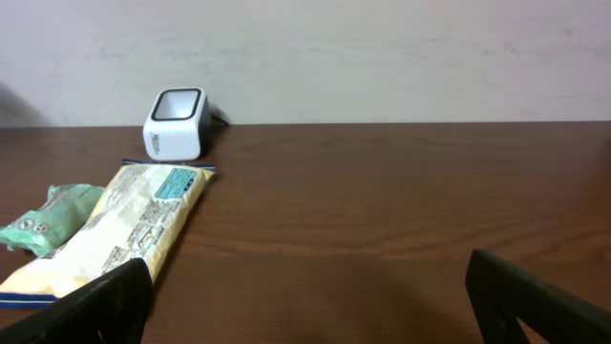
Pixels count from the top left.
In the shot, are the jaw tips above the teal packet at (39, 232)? No
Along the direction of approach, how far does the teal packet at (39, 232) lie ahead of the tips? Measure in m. 0.190 meters
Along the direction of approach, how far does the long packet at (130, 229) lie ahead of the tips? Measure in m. 0.192 meters
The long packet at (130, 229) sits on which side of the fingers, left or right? Left
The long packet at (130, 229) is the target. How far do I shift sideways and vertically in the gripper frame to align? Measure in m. Left by 0.180 meters, then down by 0.117 meters
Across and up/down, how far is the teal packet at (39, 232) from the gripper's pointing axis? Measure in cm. Left by 27.5 centimeters, then down by 12.0 centimeters
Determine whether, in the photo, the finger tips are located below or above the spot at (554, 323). Above
